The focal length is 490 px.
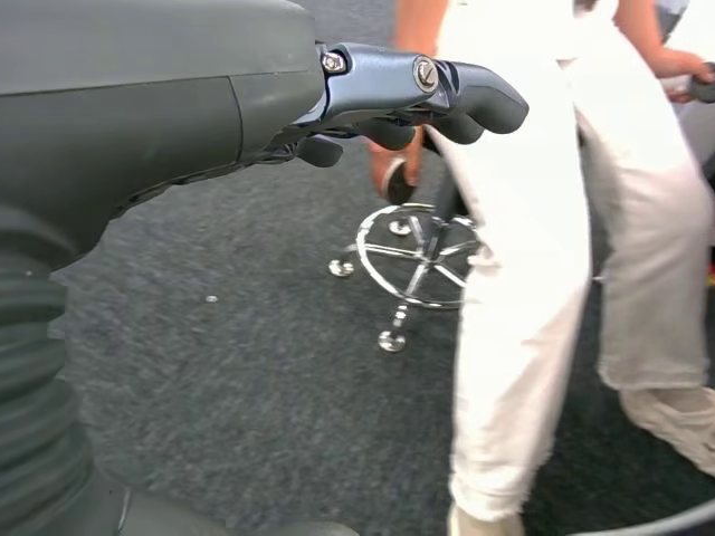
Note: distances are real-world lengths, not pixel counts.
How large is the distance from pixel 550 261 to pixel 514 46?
0.25 meters

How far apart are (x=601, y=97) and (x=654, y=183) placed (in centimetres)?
15.3

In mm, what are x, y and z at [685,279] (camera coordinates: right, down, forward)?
(521, 19, 726)

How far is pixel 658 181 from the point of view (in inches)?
27.10

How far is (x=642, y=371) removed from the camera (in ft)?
2.63

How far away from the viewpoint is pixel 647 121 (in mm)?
675

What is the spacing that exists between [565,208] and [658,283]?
345mm

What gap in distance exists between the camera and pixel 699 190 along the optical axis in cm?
68.8

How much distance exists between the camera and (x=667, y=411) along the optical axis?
31.91 inches

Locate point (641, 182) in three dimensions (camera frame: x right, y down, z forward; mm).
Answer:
(430, -129, 697)

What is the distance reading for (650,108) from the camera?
67.5cm

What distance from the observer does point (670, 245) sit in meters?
0.71

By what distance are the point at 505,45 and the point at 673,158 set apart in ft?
1.14

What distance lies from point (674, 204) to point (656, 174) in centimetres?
5.4

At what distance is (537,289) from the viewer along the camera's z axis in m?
0.53

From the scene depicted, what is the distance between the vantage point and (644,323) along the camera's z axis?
771 millimetres

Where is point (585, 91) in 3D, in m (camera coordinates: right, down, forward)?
(0.328, -0.254, 0.669)
